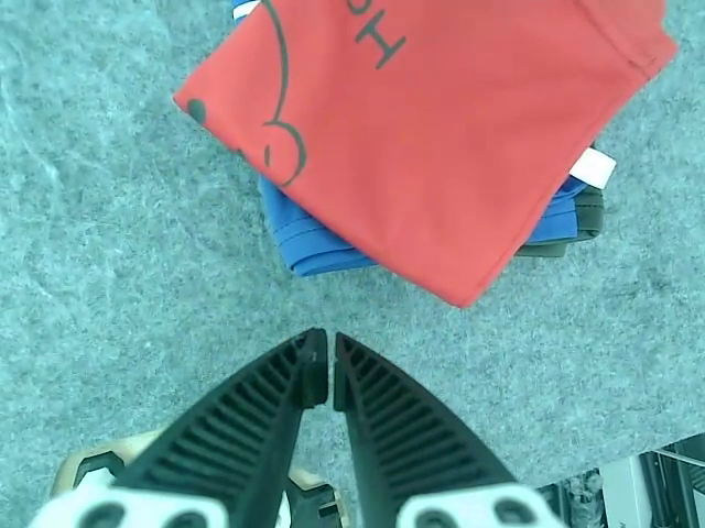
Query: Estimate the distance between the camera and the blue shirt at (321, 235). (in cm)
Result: 20.8 cm.
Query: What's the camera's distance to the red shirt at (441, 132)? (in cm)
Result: 20.5 cm.
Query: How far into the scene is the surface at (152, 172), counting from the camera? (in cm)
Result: 23.0 cm.
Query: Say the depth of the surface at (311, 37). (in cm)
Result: 19.2 cm.
